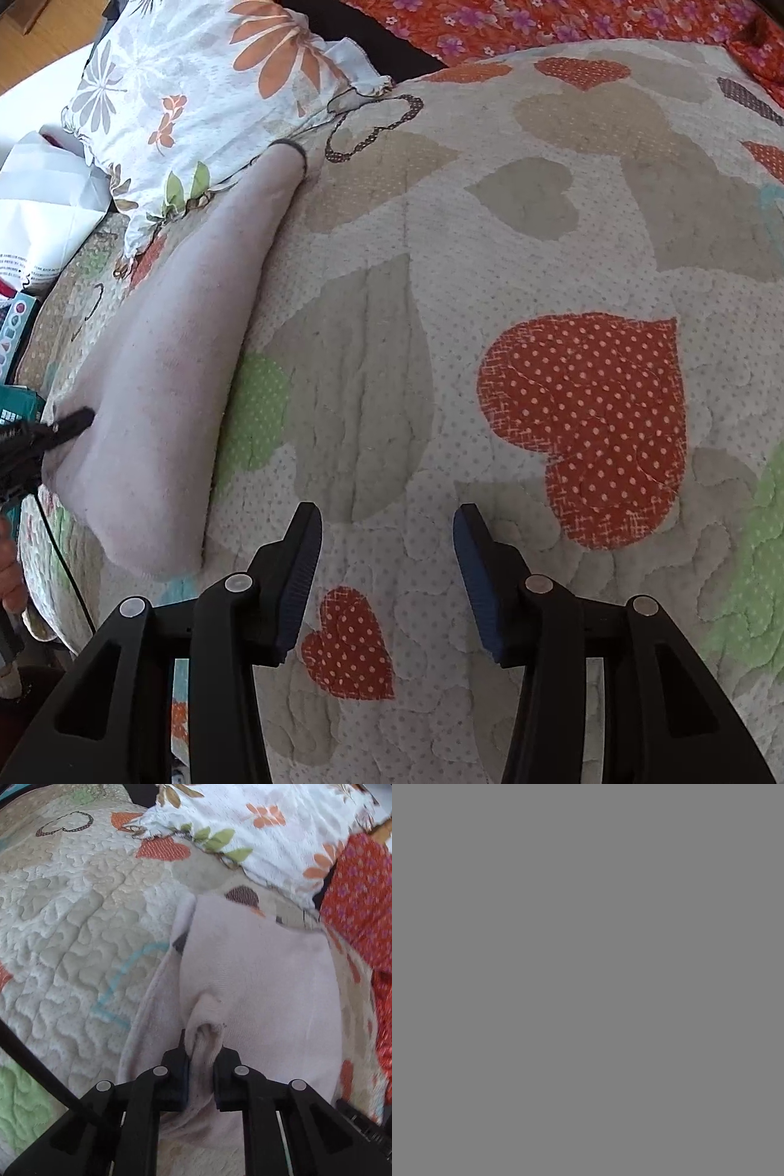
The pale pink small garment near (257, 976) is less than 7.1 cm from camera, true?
no

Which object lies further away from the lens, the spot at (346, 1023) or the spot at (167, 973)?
the spot at (346, 1023)

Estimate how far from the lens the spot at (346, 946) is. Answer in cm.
roughly 42.1 cm

